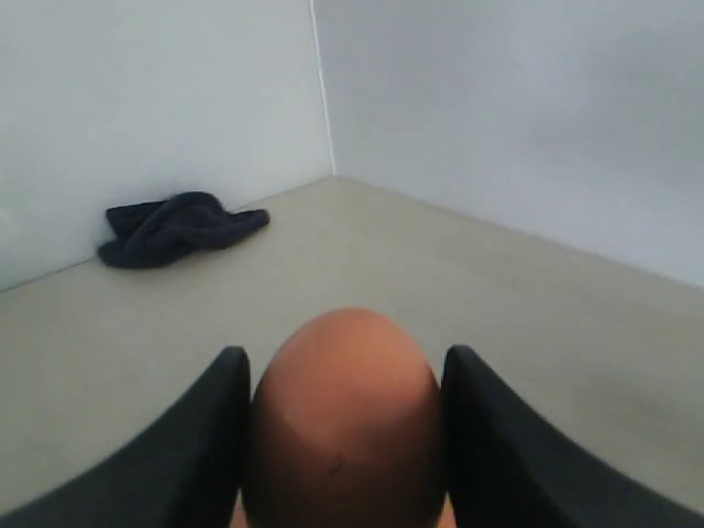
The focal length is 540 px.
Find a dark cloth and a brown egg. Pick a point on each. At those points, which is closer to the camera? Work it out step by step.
Dark cloth: pixel (177, 228), depth ≈ 63.6 cm
Brown egg: pixel (343, 422), depth ≈ 9.2 cm
Compare the depths: 9.2 < 63.6
Closer: brown egg
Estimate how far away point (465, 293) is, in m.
0.51
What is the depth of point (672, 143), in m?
0.45
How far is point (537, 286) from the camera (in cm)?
50.9
